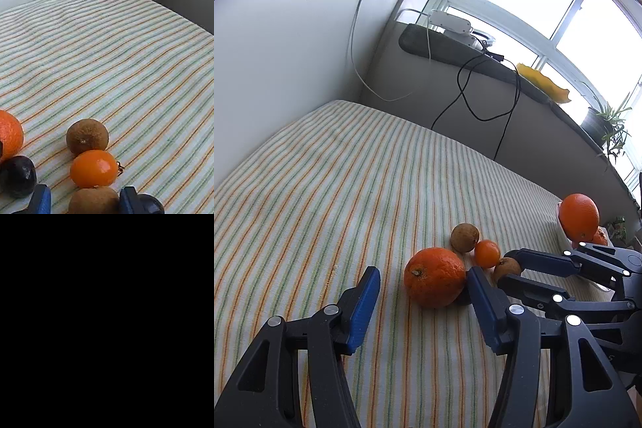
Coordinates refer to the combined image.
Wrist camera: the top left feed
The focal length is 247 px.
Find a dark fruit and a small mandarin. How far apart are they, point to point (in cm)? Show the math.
Dark fruit: at (19, 176), depth ≈ 13.3 cm
Small mandarin: at (94, 168), depth ≈ 13.6 cm
Offset in the image plane ≈ 4.2 cm
Depth offset = 13.6 - 13.3 = 0.3 cm
Total distance = √(offset in the image plane² + depth offset²) = √(4.2² + 0.3²) = 4.2 cm
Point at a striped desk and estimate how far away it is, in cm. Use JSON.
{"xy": [180, 102], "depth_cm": 19.0}
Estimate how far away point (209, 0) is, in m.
0.389
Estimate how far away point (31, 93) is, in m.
0.195
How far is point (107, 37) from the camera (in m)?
0.244
